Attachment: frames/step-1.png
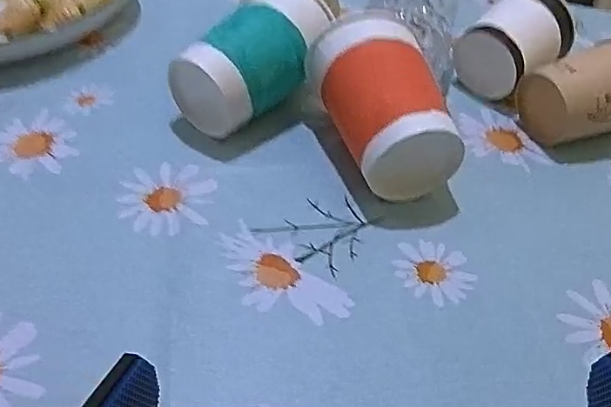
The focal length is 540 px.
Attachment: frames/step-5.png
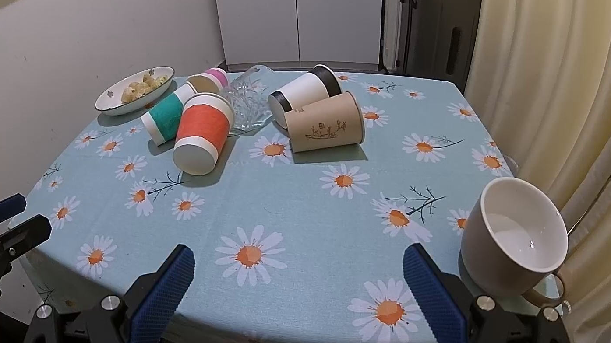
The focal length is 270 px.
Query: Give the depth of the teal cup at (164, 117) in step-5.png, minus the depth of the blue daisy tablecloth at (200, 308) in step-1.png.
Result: 12.1 centimetres
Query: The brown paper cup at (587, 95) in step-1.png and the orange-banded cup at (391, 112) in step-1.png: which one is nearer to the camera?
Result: the orange-banded cup
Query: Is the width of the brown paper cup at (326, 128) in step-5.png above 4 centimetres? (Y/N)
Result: Y
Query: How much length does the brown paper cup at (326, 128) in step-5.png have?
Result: around 8.8 centimetres
